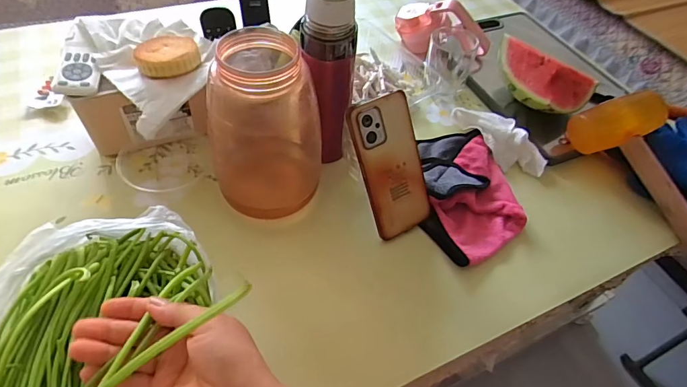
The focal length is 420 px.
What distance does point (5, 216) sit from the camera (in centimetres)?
49.2

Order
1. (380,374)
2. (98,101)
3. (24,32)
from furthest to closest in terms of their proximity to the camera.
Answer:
(24,32) > (98,101) > (380,374)

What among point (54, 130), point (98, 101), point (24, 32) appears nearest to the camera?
point (98, 101)

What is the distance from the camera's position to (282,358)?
466 mm

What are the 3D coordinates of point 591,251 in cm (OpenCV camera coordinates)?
(32.3, 7.5, 54.4)

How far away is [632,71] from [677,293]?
616 mm

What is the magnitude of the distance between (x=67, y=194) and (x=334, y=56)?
365mm

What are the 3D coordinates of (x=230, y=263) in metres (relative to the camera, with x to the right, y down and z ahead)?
(-0.135, 0.084, 0.507)

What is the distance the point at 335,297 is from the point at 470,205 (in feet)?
0.667

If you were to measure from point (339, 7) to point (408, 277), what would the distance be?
303mm

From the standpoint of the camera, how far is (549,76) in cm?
60.2

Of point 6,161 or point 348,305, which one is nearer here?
point 348,305

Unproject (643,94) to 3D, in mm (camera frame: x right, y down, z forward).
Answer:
(434, -143, 601)

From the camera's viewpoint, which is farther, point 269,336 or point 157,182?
point 157,182

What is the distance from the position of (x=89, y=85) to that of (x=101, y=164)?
10.9 cm

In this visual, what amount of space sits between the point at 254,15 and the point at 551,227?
1.608 ft

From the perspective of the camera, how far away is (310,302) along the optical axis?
494 mm

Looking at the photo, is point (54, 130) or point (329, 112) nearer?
point (329, 112)

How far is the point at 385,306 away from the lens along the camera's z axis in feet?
1.580

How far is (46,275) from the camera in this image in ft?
1.329

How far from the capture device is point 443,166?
0.573 metres

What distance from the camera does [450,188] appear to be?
0.522 meters

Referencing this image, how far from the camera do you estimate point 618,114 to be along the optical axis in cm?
57.9
